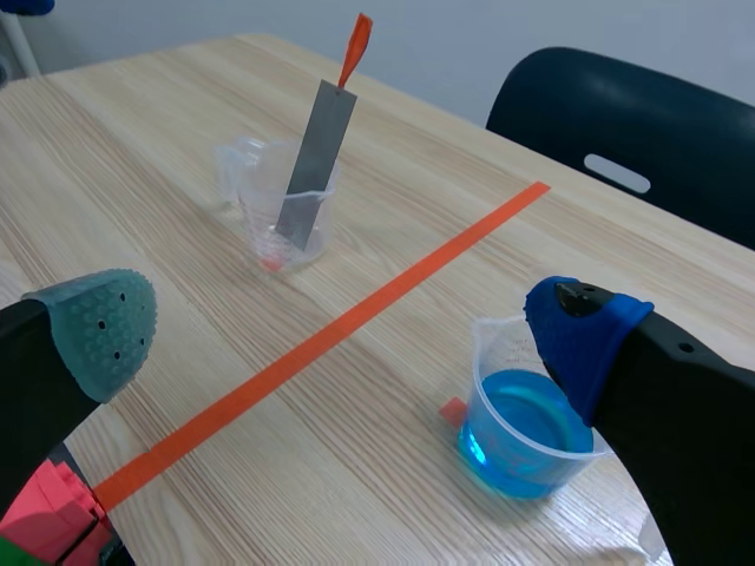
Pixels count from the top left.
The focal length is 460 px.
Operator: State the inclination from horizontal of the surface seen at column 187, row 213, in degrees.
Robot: 0
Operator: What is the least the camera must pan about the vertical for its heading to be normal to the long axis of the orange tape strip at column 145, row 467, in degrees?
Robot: 46
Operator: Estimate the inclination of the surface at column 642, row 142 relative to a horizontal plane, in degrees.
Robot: 79
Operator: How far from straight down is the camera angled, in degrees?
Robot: 45
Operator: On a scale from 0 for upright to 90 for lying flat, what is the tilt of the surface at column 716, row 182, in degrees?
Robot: 12
